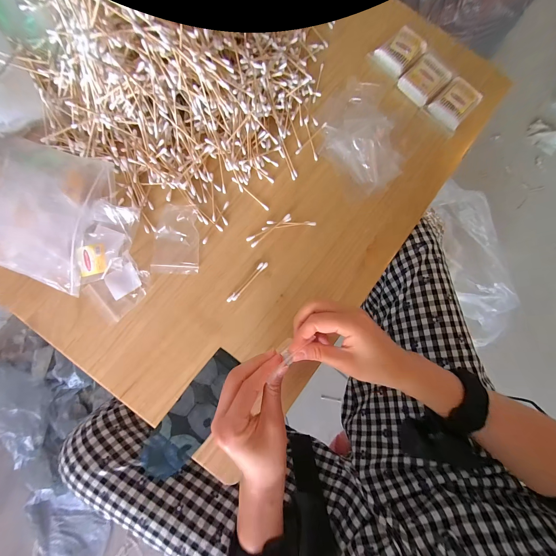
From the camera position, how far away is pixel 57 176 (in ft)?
0.988

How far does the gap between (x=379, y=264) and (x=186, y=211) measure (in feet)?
0.951

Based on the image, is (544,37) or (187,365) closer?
(187,365)

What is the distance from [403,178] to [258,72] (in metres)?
0.265

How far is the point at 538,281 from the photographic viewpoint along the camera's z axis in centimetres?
115.6

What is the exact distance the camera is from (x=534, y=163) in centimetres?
108.5

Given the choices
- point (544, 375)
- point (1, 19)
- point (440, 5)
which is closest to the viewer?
point (1, 19)

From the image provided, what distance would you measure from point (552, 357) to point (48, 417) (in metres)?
2.046

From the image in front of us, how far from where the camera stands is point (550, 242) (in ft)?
3.772

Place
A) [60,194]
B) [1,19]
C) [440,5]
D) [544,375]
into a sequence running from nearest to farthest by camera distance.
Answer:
[60,194] → [1,19] → [440,5] → [544,375]

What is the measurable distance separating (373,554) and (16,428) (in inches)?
34.87

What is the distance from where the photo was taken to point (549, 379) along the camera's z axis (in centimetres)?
118.3

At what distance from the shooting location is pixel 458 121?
38.3 centimetres

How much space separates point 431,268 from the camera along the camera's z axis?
35.1cm

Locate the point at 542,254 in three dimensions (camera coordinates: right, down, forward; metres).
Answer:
(1.289, -0.113, 1.156)

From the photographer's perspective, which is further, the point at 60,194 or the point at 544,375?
the point at 544,375

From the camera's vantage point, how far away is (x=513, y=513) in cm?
24.7

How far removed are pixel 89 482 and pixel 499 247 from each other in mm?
1170

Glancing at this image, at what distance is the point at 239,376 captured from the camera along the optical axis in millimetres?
243

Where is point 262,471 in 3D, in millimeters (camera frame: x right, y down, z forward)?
(-15, 186, 227)

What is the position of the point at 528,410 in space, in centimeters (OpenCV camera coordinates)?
(25.3, 13.4, 23.9)

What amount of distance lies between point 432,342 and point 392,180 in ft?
0.819

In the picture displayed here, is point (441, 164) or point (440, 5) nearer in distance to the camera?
point (441, 164)
